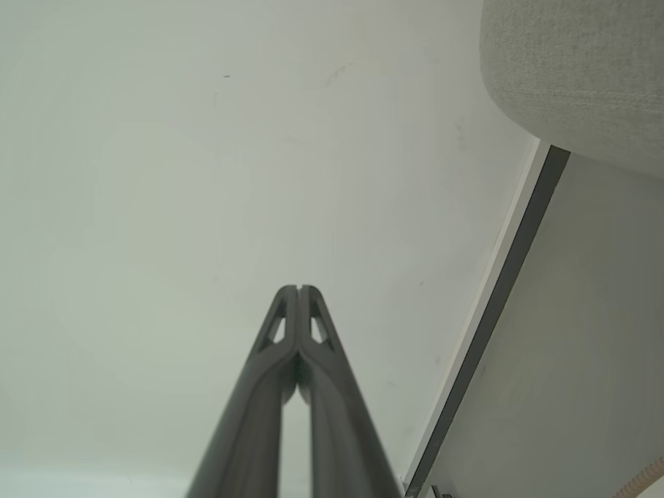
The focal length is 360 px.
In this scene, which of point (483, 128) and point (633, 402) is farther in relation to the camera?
point (483, 128)

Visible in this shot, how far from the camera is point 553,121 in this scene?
0.963 feet

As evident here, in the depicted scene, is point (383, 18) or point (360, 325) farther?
point (360, 325)

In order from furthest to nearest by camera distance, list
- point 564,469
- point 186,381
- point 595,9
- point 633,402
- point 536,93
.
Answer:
point 186,381
point 564,469
point 633,402
point 536,93
point 595,9

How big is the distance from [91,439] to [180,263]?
58.4cm

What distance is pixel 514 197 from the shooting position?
2.270 feet

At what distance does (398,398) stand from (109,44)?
0.919m

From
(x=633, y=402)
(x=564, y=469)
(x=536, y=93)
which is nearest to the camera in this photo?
(x=536, y=93)

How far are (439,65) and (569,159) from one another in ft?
0.963

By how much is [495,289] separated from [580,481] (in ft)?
1.186

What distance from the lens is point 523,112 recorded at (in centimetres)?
32.9

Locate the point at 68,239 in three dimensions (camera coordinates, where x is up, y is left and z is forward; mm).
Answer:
(19, 483, 612)

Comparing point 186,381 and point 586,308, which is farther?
point 186,381

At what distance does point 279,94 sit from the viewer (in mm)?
566

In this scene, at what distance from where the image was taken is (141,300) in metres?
0.682

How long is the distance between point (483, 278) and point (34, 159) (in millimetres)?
858

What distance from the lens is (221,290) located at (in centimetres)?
69.7

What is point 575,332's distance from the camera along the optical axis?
2.004 ft

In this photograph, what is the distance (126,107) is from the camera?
541 millimetres

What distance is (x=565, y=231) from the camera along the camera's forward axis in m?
0.659

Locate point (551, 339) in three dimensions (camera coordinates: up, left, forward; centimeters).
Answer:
(-16.4, -39.6, 65.8)

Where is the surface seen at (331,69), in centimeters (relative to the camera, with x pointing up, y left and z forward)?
(27.4, 0.2, 56.2)

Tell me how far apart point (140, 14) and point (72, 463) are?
106.5 cm
